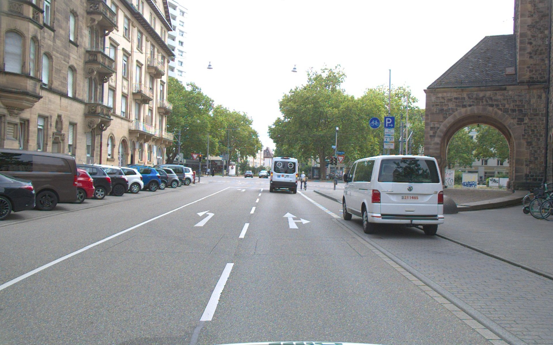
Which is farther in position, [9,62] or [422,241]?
[9,62]

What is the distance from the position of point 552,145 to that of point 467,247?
814 inches

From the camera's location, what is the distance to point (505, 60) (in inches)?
1196

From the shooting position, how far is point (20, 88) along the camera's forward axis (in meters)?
23.7

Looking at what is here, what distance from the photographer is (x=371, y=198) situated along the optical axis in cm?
1164

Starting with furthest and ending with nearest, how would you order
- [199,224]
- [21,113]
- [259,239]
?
[21,113] → [199,224] → [259,239]

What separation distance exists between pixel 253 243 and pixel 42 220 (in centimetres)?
733

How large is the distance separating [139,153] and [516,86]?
35301 millimetres

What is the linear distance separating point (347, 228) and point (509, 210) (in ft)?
32.1

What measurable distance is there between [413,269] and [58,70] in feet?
93.1

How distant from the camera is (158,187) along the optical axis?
30990 mm

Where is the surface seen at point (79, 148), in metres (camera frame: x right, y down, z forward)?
(-14.36, -1.43, 33.13)

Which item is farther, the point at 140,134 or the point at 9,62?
the point at 140,134

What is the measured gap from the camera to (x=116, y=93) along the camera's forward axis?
40819 millimetres

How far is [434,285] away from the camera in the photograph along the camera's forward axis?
646 cm

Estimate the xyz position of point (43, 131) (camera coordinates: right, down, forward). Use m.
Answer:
(-14.36, -2.22, 28.13)

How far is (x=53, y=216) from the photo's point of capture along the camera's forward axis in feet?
48.6

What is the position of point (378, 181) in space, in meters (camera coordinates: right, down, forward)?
(2.38, 0.27, 11.40)

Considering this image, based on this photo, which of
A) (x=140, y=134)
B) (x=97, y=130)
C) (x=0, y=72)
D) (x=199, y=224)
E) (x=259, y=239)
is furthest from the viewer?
(x=140, y=134)

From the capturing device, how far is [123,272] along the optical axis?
22.8 ft

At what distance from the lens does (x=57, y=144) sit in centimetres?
3067

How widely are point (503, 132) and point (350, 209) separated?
24485 millimetres

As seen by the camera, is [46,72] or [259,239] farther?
[46,72]
